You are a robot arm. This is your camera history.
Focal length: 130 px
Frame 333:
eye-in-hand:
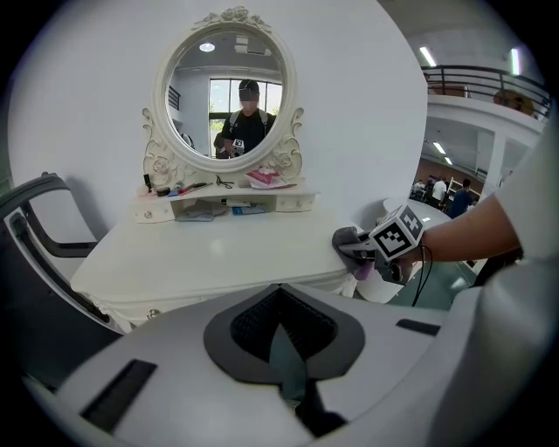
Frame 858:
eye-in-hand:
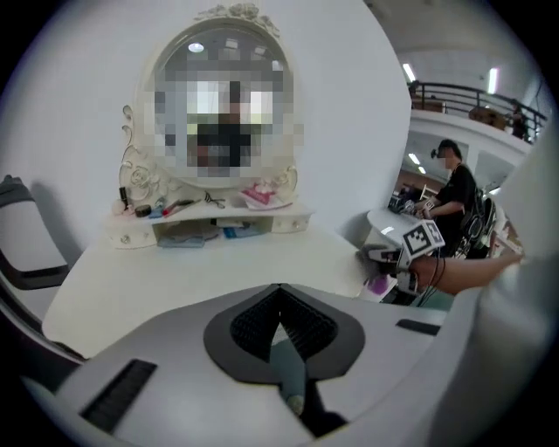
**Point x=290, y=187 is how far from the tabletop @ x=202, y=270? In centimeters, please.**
45.0

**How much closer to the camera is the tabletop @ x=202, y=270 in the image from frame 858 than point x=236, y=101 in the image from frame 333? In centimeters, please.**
11.3

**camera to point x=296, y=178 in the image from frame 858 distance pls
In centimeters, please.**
54.5

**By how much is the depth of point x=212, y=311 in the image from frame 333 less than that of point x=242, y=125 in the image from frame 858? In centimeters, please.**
33.5

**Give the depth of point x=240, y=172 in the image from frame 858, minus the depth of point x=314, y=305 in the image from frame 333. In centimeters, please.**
35.9

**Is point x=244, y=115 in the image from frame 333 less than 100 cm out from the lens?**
Yes.

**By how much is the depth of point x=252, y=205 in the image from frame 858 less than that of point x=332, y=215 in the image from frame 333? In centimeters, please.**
14.1

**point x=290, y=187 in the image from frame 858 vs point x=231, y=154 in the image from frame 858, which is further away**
point x=290, y=187 in the image from frame 858

